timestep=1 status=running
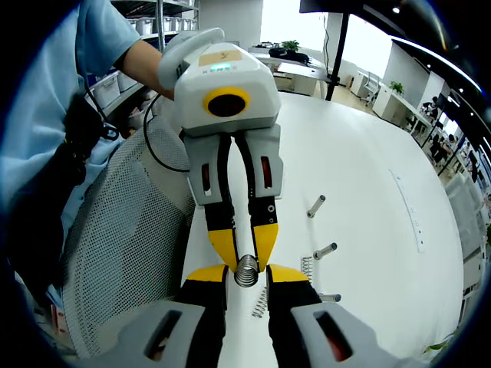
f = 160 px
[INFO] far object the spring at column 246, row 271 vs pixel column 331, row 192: Pixel column 331, row 192
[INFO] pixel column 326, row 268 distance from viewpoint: 22.8 cm
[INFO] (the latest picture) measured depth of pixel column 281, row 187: 12.9 cm
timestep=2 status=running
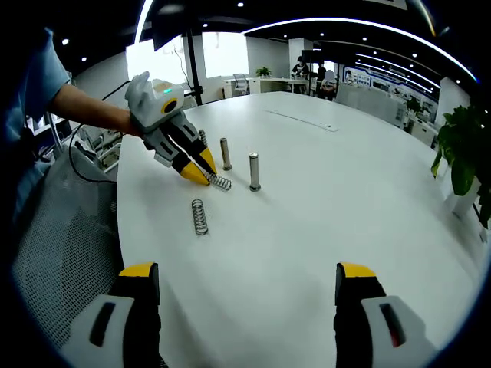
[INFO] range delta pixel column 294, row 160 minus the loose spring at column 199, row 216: 10.5 cm
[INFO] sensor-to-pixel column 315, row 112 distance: 58.7 cm
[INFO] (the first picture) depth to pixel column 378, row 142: 46.7 cm
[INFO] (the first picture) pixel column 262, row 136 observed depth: 13.0 cm
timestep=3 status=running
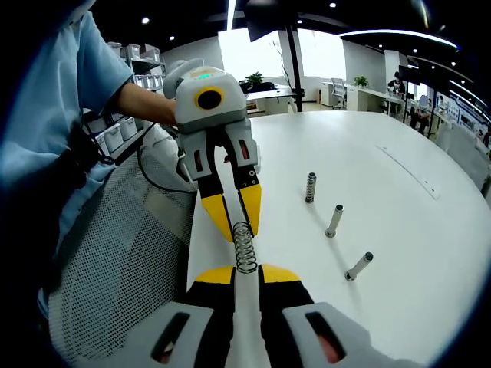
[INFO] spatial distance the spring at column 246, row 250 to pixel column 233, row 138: 11.5 cm
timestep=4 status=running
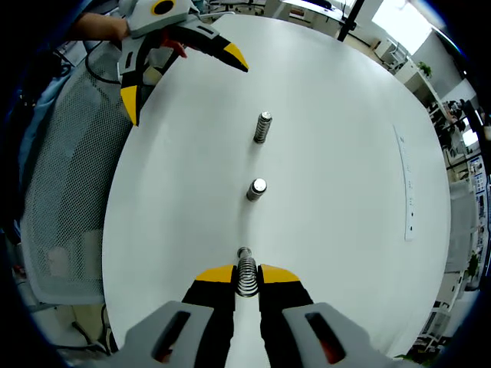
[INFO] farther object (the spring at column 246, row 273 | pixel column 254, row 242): Pixel column 254, row 242
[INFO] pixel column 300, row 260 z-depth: 19.3 cm
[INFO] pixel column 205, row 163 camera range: 20.8 cm
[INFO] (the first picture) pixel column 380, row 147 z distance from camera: 45.2 cm
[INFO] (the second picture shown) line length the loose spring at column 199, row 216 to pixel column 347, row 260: 18.5 cm
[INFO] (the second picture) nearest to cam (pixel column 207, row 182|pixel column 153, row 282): Pixel column 153, row 282
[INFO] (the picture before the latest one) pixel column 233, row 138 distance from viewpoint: 17.0 cm
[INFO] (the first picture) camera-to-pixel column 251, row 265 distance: 12.4 cm
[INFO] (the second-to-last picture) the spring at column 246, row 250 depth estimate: 13.1 cm
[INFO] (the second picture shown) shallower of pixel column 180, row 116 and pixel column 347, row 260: Pixel column 347, row 260
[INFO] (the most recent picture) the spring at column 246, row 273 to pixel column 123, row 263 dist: 19.9 cm
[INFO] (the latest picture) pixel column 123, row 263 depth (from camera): 16.7 cm
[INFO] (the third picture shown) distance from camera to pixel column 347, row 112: 72.9 cm
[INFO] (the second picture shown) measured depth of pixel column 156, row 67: 272.5 cm
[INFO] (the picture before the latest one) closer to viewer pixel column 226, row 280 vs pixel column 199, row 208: Pixel column 226, row 280
